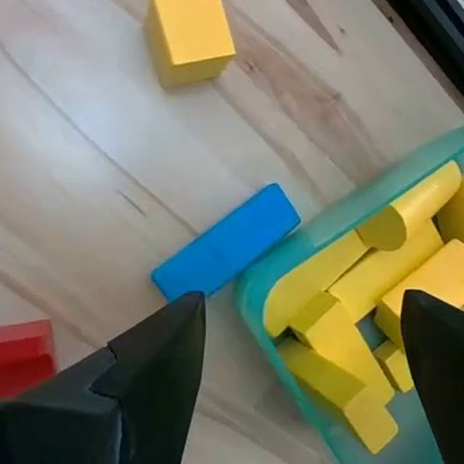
> Someone behind the camera has a finger on the yellow block seen at <386, 229>. Should I tell them to slide it right or left to reach the red block seen at <7, 353>? Answer in JSON.
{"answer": "left"}
> If the arm carries something sideways from the blue block seen at <202, 268> to the red block seen at <7, 353>, which direction does it move across the picture, left or right? Answer in JSON.
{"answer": "left"}
> In image coordinates where y increases downward, which object has the smaller y value: the red block seen at <7, 353> or the yellow block seen at <386, 229>? Answer in JSON.
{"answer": "the yellow block"}
> Which direction should the yellow block seen at <386, 229> be nudged, left or right, to bring it sideways toward the blue block seen at <202, 268> in the picture? Answer in JSON.
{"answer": "left"}
